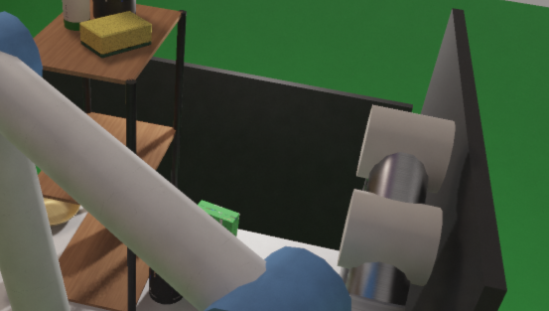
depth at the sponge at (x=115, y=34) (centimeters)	104
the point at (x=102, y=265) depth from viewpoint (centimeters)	137
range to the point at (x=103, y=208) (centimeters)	61
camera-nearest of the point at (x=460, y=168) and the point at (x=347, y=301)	point at (x=347, y=301)
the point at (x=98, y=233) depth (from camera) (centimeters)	146
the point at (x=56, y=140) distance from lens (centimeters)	64
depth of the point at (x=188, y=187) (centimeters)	190
